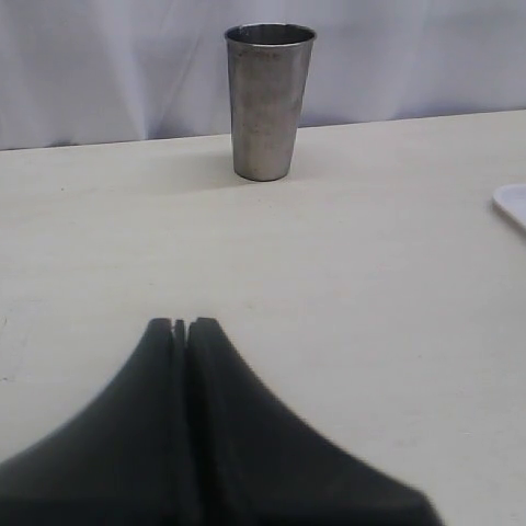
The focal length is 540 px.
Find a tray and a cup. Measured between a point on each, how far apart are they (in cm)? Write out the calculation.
Tray: at (524, 207), depth ≈ 51.2 cm
Cup: at (269, 101), depth ≈ 51.5 cm
Gap in the image plane ≈ 26.0 cm
Depth gap = 51.5 - 51.2 = 0.3 cm
Distance = sqrt(gap in the image plane^2 + depth gap^2) = sqrt(26.0^2 + 0.3^2) = 26.0 cm
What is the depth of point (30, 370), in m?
0.36
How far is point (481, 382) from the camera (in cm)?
34.0
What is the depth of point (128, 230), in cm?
50.1
